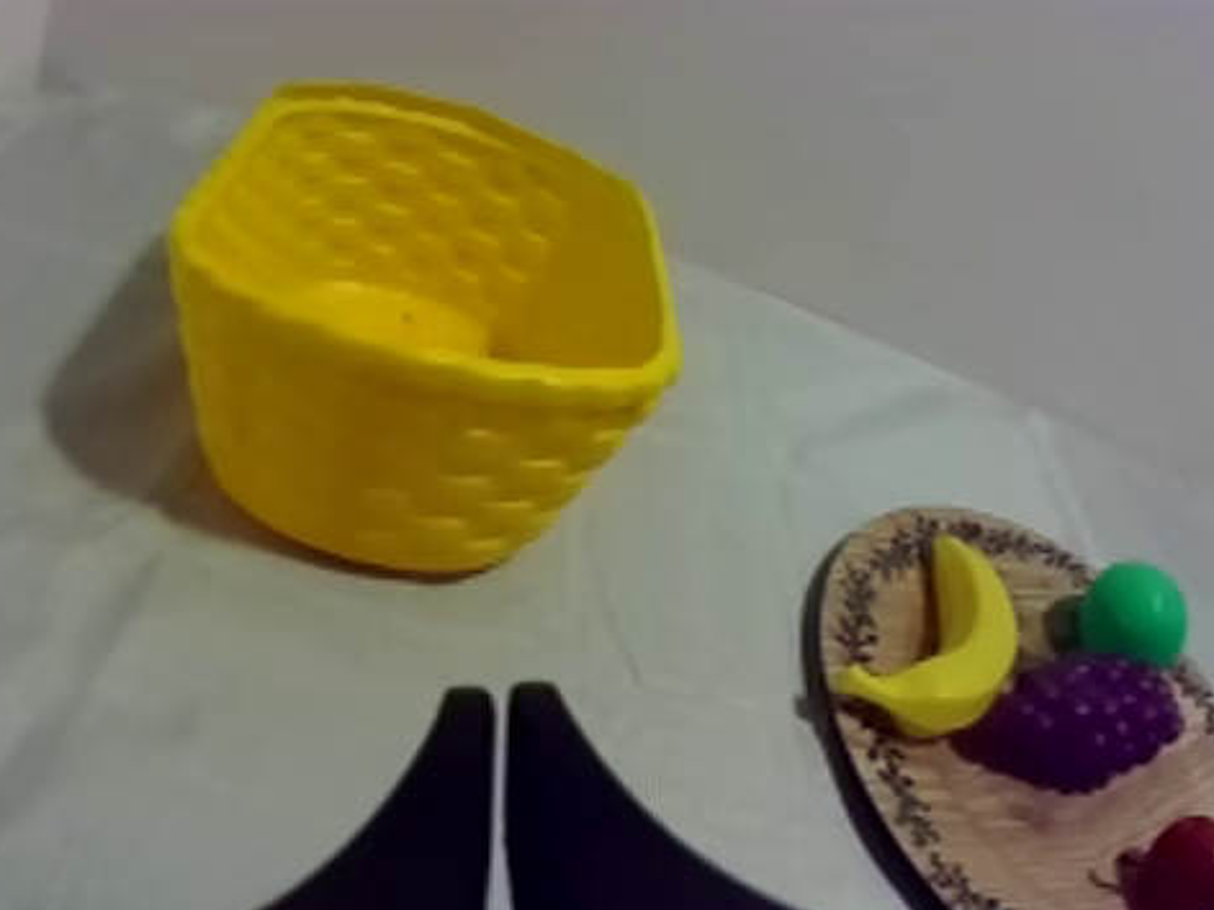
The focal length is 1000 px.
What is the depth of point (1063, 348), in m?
0.68
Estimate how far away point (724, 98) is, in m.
0.63
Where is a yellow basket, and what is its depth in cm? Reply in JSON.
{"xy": [420, 284], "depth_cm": 52.6}
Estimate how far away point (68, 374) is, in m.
0.42
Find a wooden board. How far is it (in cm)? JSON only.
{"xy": [1004, 841], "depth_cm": 35.2}
